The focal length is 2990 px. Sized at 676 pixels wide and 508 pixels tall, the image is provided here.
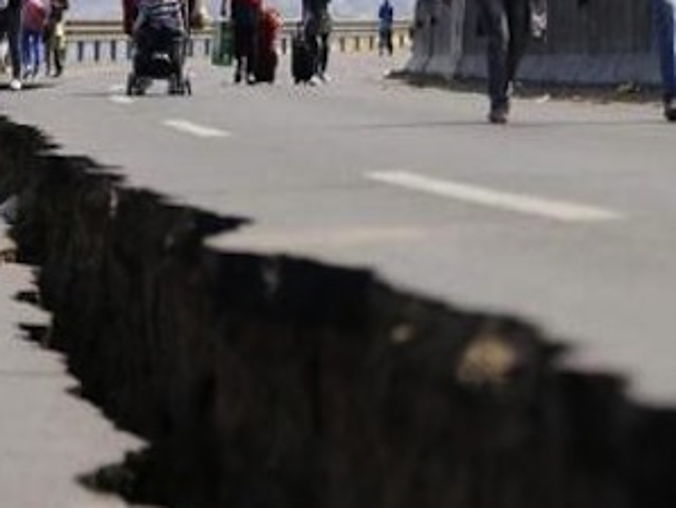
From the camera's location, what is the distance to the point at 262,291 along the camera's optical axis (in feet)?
19.7

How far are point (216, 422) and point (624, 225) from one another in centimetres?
197

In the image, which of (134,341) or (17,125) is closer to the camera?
(134,341)

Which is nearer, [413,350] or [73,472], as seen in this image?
[413,350]

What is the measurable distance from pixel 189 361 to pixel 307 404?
1.36 metres

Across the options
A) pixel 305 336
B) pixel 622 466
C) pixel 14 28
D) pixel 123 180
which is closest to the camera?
pixel 622 466

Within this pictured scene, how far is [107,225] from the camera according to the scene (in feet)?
29.7

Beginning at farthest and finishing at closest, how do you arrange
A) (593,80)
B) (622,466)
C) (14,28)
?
(14,28), (593,80), (622,466)

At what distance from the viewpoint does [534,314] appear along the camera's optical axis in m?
5.01

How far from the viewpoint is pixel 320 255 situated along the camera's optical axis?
6299 millimetres

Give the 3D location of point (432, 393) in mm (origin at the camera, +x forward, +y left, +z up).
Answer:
(4491, -141, -209)

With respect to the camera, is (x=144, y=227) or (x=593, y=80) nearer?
(x=144, y=227)

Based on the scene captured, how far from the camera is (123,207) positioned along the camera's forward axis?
28.7 ft

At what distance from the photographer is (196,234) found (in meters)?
7.23

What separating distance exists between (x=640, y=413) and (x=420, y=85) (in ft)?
97.3

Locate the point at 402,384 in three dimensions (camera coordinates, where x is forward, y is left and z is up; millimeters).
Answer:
(4701, -102, -205)

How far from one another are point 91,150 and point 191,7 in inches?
649

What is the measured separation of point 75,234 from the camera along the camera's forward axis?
10.1 meters

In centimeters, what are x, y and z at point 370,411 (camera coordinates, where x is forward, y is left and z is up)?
(487, -5, -26)

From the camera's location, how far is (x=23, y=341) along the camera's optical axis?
9.17 m

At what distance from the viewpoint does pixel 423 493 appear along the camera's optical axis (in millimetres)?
4463

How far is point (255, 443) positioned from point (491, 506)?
187 cm

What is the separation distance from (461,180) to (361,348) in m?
5.11
